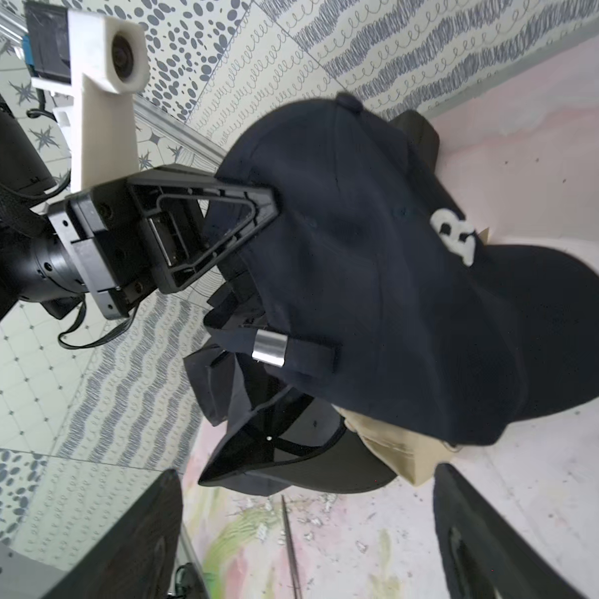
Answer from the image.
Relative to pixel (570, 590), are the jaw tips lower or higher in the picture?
In the picture, the jaw tips appear higher than pixel (570, 590).
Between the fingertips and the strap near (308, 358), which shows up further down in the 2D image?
In the 2D image, the fingertips appear further down.
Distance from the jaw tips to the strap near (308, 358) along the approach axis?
3.4 inches more.
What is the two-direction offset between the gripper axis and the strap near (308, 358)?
You'd move 0.1 inches to the right and 0.9 inches down.
